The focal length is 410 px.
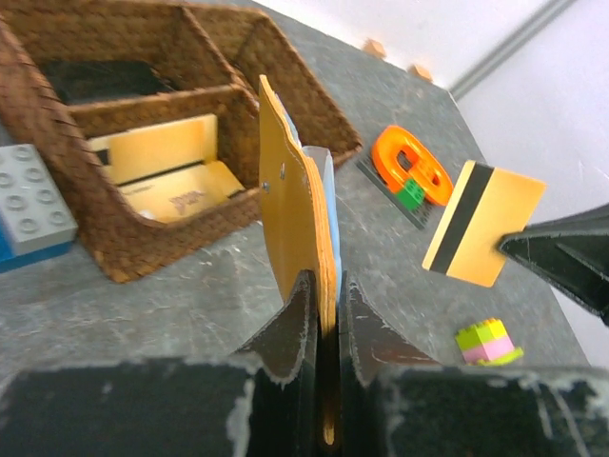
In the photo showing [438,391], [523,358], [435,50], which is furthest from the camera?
[435,50]

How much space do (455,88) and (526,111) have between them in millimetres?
181

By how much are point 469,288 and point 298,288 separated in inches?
19.50

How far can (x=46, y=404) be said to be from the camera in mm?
33

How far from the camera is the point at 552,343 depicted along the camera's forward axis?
616 mm

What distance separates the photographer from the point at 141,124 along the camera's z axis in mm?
313

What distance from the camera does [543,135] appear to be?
76.5 centimetres

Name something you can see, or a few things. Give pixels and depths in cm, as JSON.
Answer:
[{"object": "gold card", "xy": [483, 224], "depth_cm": 26.7}, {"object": "card holder", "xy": [293, 214], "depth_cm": 14.5}]

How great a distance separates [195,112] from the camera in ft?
1.136

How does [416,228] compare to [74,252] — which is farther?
[416,228]

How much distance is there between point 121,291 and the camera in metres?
0.298

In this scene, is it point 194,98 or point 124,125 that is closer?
point 124,125

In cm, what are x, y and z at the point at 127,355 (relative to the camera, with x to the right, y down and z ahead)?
(-11.7, 8.4, 28.0)

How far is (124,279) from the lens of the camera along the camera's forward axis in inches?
11.58

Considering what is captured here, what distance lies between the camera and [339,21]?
0.699 metres

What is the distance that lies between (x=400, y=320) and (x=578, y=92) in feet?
1.982

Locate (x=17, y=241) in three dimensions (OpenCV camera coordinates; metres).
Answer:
(-0.161, 0.007, 0.244)

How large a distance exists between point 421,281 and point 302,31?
42.1 centimetres
